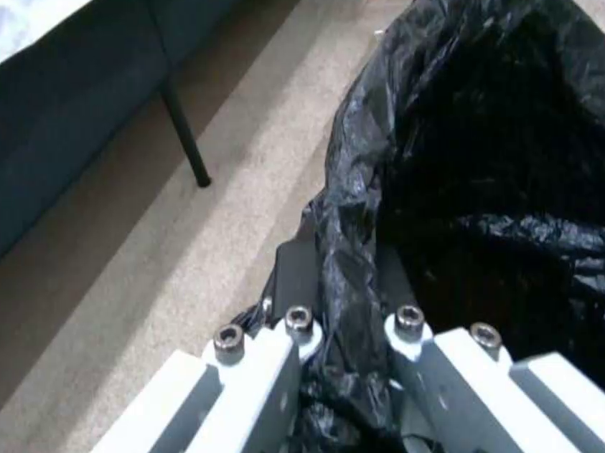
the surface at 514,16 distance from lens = 15 cm.
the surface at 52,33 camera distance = 41 cm.
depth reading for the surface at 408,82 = 13 cm.
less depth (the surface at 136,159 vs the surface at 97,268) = The surface at 97,268.
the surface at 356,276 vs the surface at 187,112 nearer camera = The surface at 356,276.
